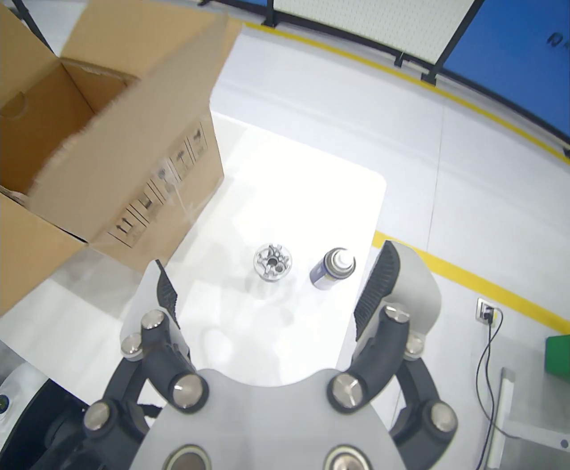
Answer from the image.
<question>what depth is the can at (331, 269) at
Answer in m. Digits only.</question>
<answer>0.292</answer>
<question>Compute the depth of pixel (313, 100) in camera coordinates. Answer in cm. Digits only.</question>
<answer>149.5</answer>
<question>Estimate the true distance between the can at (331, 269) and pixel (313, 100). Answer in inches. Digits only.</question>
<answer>62.9</answer>
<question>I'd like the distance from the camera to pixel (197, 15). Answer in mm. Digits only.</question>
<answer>289</answer>
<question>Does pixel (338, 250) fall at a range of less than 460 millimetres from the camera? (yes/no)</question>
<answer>Yes.</answer>
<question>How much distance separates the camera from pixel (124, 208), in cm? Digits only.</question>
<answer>23.7</answer>
